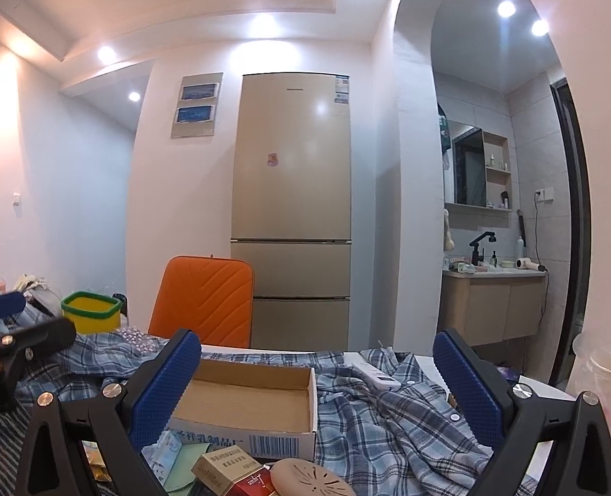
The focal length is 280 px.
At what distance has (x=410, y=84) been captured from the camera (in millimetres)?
1261

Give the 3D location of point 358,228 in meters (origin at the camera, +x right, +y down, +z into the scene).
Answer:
(0.327, -0.118, 1.725)

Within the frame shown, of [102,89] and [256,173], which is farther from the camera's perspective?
[102,89]

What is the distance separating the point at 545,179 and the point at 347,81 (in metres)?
1.543

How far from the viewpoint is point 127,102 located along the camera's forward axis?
230.8cm

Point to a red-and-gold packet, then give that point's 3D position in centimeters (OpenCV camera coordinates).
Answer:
[249,485], at (-4.4, 17.7, 15.1)

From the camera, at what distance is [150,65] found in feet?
5.686

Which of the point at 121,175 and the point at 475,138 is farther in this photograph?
the point at 121,175

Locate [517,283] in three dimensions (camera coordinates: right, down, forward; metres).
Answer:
(1.215, 0.205, 1.275)

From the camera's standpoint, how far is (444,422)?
9.82 inches

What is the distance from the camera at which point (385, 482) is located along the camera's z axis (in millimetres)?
191

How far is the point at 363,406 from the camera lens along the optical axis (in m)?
0.347

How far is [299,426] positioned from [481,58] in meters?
2.328

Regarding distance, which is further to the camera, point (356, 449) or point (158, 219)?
point (158, 219)

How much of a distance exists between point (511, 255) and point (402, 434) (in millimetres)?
2035

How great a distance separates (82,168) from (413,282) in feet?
10.903

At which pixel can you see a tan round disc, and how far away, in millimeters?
(313, 485), 170 millimeters

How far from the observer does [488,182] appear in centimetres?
169.5

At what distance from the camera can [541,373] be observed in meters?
1.275
